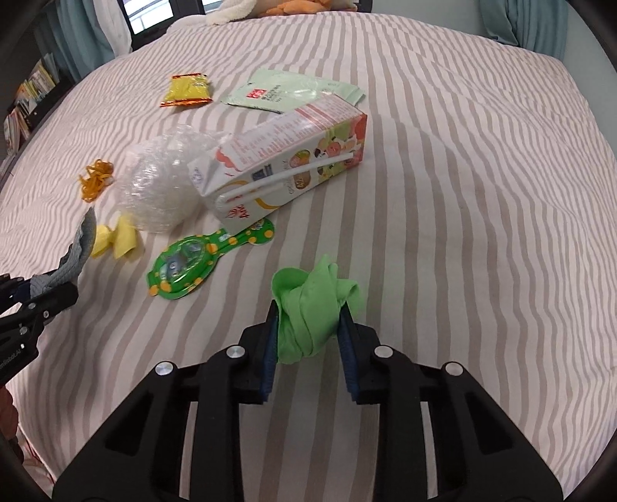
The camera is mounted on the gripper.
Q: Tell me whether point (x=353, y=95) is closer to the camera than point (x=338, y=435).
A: Nope.
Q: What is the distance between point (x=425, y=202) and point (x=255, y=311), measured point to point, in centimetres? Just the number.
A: 13.9
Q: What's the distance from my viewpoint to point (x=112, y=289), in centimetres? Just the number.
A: 14.1
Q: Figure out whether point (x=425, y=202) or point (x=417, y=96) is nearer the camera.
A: point (x=425, y=202)
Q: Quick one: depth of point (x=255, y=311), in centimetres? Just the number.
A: 13.7
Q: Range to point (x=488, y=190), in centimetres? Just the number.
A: 15.7
